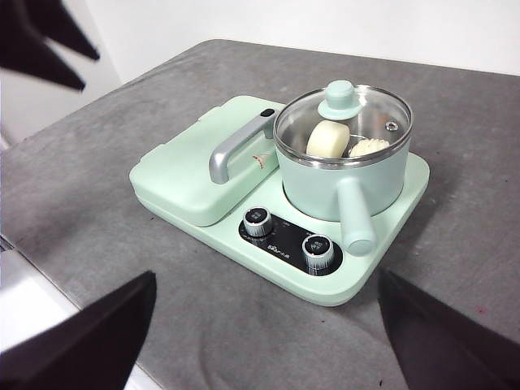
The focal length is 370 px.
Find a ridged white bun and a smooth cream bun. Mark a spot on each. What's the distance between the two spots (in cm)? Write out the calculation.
Ridged white bun: at (369, 147), depth ≈ 41.1 cm
Smooth cream bun: at (327, 140), depth ≈ 44.2 cm
Offset in the image plane ≈ 4.4 cm
Depth offset = 44.2 - 41.1 = 3.1 cm
Straight-line distance = √(offset in the image plane² + depth offset²) = √(4.4² + 3.1²) = 5.4 cm
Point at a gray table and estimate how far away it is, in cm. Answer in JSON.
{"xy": [123, 188], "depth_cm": 64.3}
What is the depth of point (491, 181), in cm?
51.0
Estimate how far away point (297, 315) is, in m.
0.41
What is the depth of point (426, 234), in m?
0.46
